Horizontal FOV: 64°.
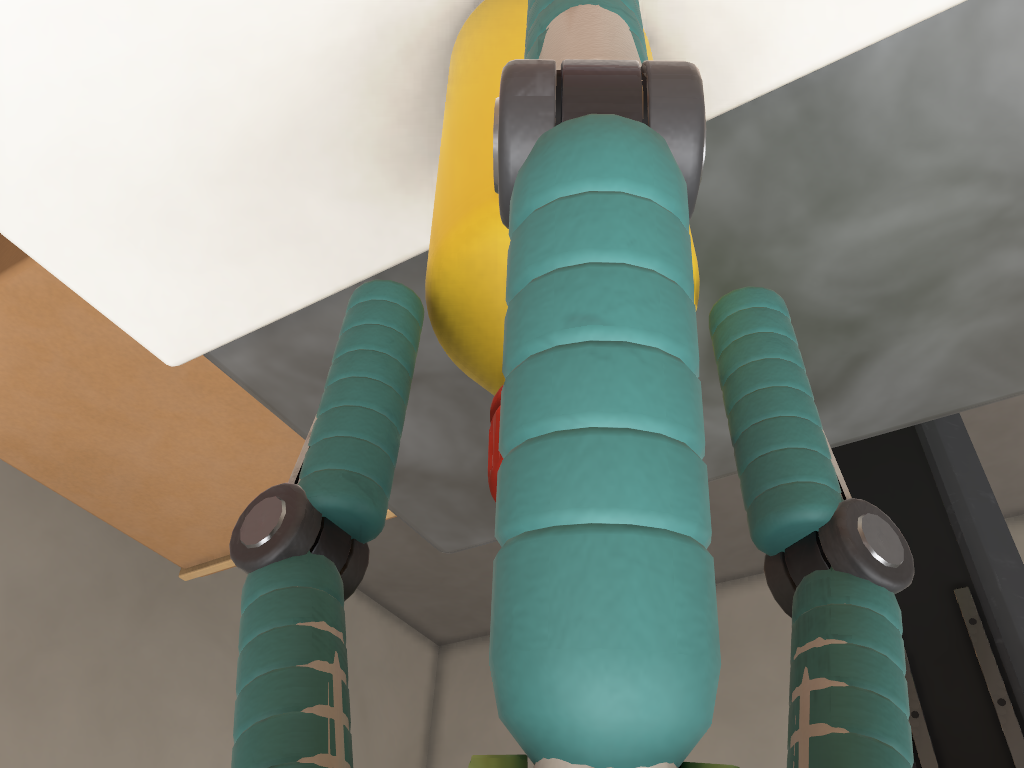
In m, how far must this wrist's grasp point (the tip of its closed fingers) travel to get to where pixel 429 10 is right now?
0.11

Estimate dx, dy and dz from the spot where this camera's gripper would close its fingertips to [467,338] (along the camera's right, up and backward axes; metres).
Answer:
(-0.017, -0.011, -0.015)

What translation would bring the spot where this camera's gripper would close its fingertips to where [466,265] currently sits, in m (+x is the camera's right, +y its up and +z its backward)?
(-0.017, 0.001, -0.011)

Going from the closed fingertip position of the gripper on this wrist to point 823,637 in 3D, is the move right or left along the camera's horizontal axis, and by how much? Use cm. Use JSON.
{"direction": "right", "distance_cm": 3.0}

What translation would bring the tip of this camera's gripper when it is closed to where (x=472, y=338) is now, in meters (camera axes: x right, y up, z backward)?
(-0.016, -0.011, -0.014)

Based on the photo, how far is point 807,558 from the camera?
11.4cm

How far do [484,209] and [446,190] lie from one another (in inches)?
0.77

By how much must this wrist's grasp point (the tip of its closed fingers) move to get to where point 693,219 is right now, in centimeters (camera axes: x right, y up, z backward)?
(4.9, 3.3, -13.2)

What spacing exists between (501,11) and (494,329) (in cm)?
8.9

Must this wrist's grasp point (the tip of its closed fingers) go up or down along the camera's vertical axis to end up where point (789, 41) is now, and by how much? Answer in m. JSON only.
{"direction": "up", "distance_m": 0.067}

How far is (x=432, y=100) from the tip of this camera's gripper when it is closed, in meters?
0.11

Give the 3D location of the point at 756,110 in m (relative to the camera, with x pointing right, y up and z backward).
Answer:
(0.069, 0.078, -0.232)

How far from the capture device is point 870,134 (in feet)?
0.78

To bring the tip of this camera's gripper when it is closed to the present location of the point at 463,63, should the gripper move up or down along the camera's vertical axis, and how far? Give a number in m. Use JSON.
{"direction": "up", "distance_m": 0.053}

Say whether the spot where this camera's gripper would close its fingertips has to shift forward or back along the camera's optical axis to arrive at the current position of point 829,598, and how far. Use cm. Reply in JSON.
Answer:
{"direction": "back", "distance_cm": 2.2}

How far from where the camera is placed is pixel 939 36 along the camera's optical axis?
0.21 meters

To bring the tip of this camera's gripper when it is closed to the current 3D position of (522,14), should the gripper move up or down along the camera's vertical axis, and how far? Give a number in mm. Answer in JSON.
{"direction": "up", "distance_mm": 62}

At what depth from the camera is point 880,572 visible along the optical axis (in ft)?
0.36

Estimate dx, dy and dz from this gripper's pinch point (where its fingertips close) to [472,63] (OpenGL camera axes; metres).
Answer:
(-0.018, 0.051, -0.049)
